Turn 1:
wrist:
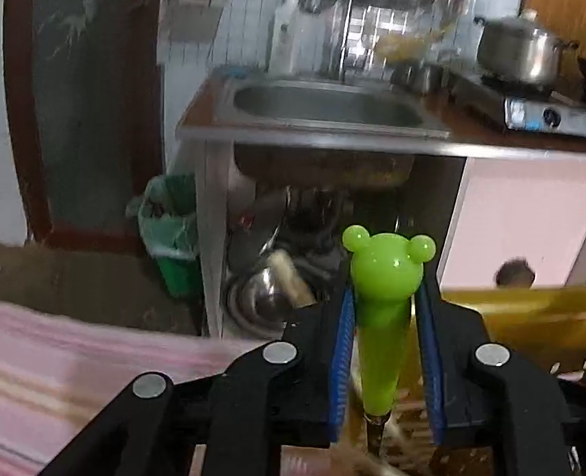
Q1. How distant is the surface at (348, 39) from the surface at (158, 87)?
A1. approximately 64.0 centimeters

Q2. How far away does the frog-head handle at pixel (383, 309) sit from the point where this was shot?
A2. approximately 10.7 centimeters

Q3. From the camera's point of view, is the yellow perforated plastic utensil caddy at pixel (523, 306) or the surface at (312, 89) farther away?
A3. the surface at (312, 89)

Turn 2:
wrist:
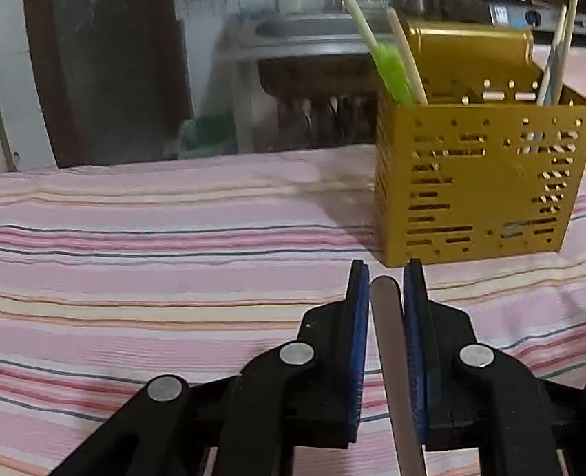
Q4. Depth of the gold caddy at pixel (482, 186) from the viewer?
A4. approximately 27.0 centimeters

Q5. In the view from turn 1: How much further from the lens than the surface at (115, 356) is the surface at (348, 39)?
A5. approximately 85.1 centimeters

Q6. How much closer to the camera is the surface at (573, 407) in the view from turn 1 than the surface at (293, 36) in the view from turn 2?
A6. 96.5 centimeters

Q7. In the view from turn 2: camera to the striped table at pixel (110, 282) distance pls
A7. approximately 31.3 centimeters

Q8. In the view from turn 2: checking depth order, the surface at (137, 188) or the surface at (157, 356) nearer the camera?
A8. the surface at (157, 356)

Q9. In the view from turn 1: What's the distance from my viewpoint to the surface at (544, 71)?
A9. approximately 91.1 centimeters

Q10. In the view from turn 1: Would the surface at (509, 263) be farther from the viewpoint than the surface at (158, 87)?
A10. no

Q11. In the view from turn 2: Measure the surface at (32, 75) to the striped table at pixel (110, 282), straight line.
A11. approximately 156.9 centimeters

